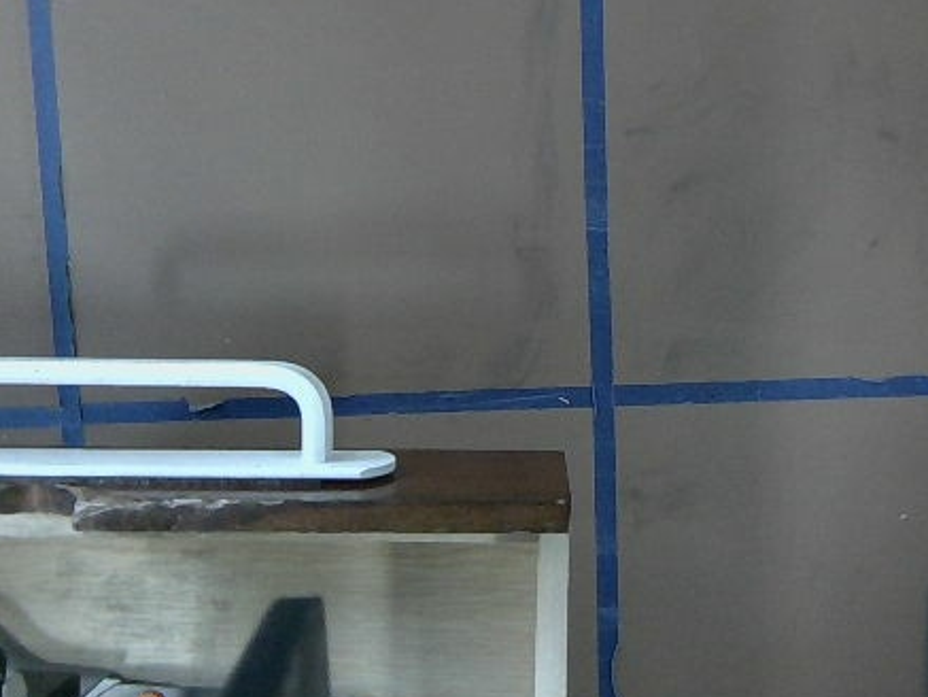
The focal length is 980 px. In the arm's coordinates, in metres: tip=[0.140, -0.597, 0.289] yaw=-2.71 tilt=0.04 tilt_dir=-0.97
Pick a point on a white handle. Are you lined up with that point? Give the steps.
White handle: at (317, 457)
Spot straight below the gripper: (579, 343)
Gap right in the image ≈ -0.085 m
Gap up in the image ≈ -0.012 m
Image right, in the arm's axes = (cos(yaw), sin(yaw)) = (cos(-2.71), sin(-2.71)) = (-0.908, -0.418)
Image up, in the arm's axes = (-sin(yaw), cos(yaw)) = (0.418, -0.908)
Move = gap right × image right + gap up × image up = -0.085 × (-0.908, -0.418) + (-0.012) × (0.418, -0.908) = (0.072, 0.046) m
New position = tip + move = (0.140, -0.597) + (0.072, 0.046) = (0.212, -0.551) m
Distance to move = √(0.072² + 0.046²) = 0.085 m
Lined up (within 0.02 m)? 0.085 ≥ 0.02, so no
